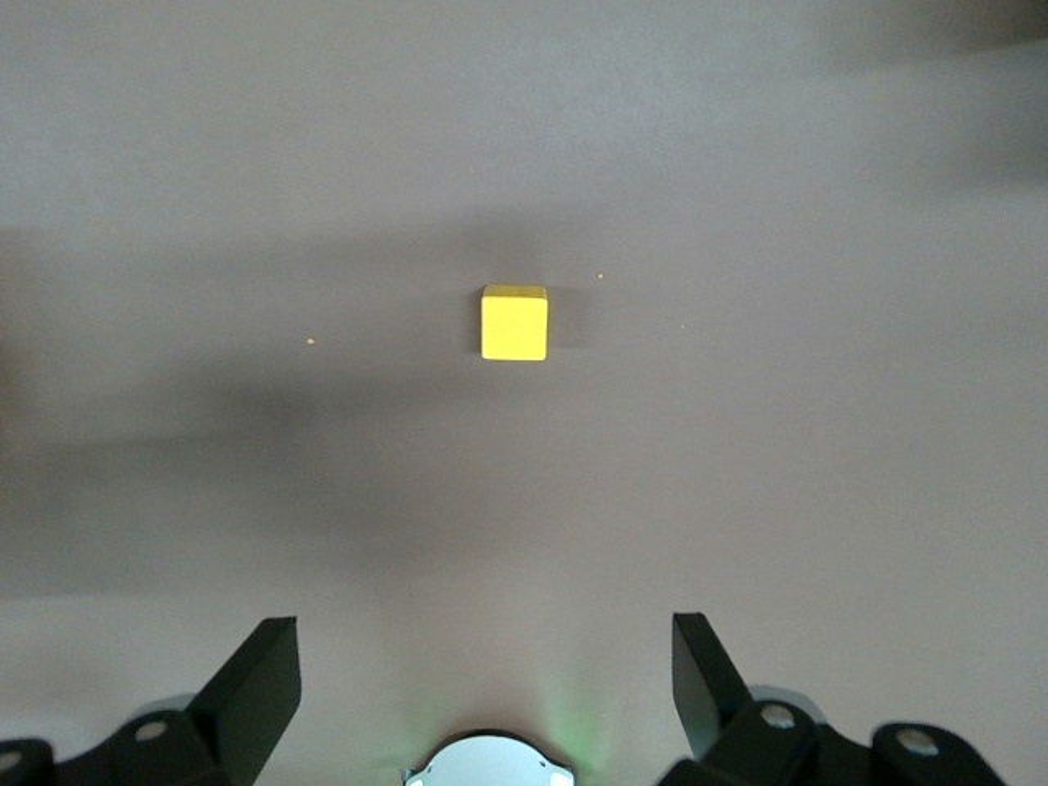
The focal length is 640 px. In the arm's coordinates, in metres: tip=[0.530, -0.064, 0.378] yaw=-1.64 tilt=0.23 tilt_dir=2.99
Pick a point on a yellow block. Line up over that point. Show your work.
Yellow block: pixel (514, 311)
Going straight down, the gripper lands at: (518, 321)
Gap right in the picture ≈ -0.003 m
Gap up in the picture ≈ 0.008 m
Picture right, in the arm's axes = (cos(yaw), sin(yaw)) = (cos(-1.64), sin(-1.64)) = (-0.069, -0.998)
Picture up, in the arm's axes = (-sin(yaw), cos(yaw)) = (0.998, -0.069)
Move = gap right · picture right + gap up · picture up = -0.003 · (-0.069, -0.998) + 0.008 · (0.998, -0.069) = (0.008, 0.002) m
Target = tip + move = (0.530, -0.064) + (0.008, 0.002) = (0.538, -0.062) m
Length of the move = √(0.008² + 0.002²) = 0.008 m
Already lined up (within 0.02 m)? 0.008 < 0.02, so yes
